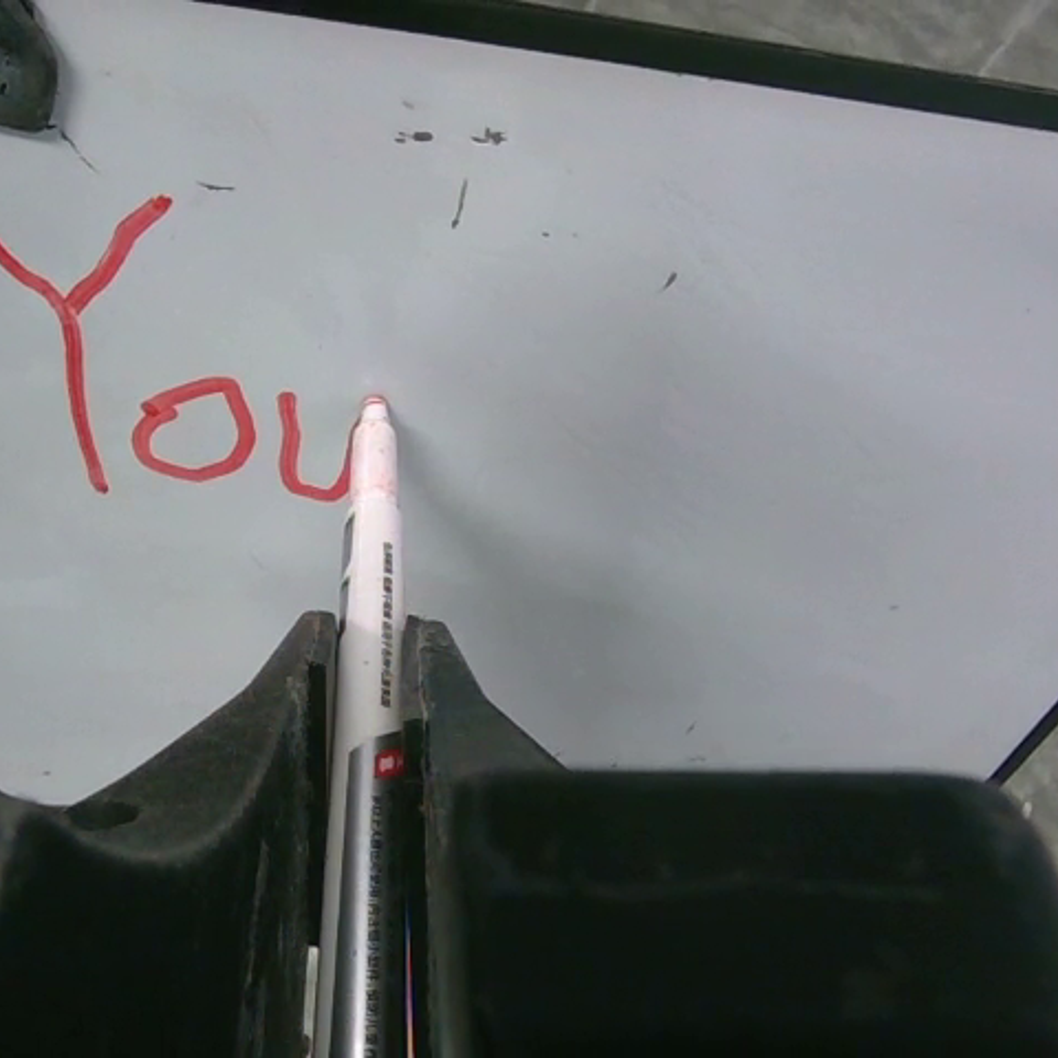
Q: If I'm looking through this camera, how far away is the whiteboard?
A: 19.0 cm.
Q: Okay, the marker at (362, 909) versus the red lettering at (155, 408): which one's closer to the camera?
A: The marker.
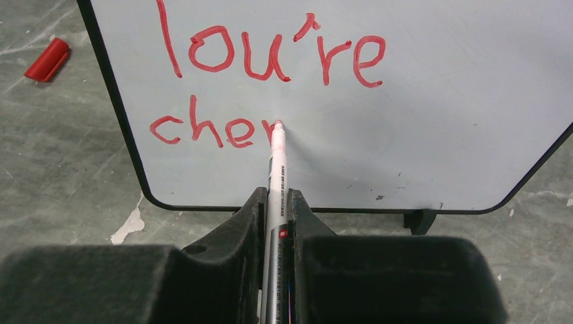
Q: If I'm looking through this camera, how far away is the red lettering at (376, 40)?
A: 15.2 cm.
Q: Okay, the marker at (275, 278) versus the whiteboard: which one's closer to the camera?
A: The marker.
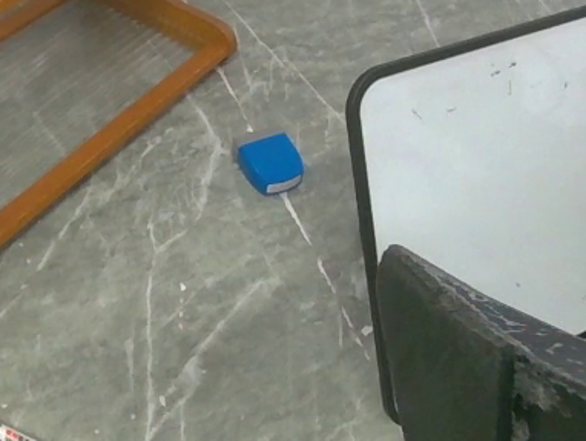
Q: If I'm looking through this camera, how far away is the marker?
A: 38.3 cm.
